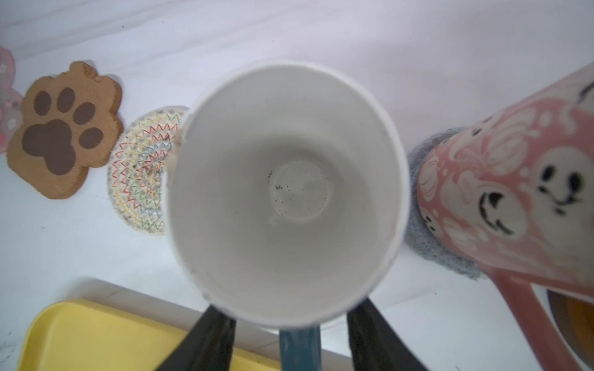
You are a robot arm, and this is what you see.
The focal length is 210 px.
Prompt: how far is it the zigzag coaster near [141, 173] to the spot at [423, 268]
Response: 24.5 cm.

Prompt: Need depth of the pink mug near [502, 193] from the camera.
Response: 8.1 cm.

Prompt: Which one is closer up, the zigzag coaster near [141, 173] or the spot at [455, 181]?
Response: The spot at [455, 181].

